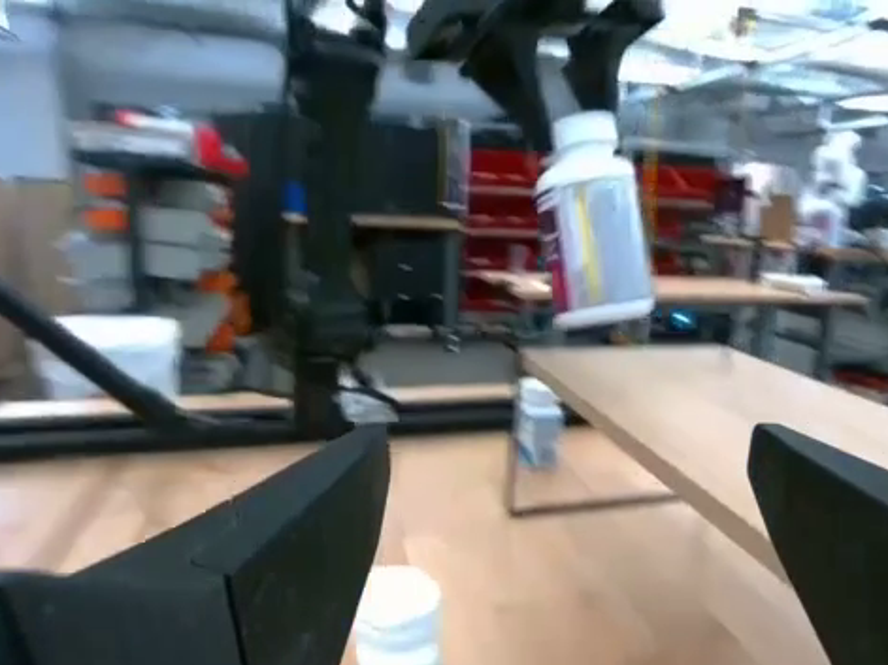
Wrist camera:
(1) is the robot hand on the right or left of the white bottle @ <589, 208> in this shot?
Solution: left
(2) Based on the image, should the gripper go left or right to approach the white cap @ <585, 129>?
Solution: right
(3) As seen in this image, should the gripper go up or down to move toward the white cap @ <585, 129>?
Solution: up
